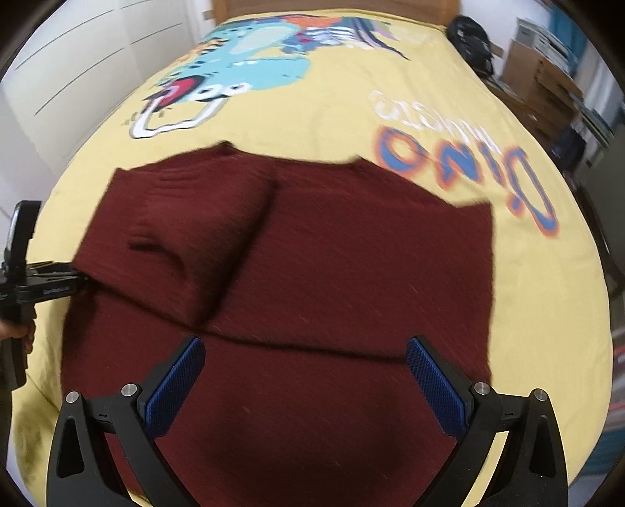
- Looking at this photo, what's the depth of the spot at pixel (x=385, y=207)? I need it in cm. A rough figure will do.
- 22 centimetres
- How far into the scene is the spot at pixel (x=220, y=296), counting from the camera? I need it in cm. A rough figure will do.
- 19 centimetres
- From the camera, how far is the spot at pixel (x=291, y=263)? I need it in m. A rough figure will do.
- 0.20 metres
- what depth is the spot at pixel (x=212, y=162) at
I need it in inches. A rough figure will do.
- 9 inches
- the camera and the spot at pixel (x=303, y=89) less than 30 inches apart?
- yes
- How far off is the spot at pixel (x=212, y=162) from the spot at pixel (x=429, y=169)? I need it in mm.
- 264 millimetres
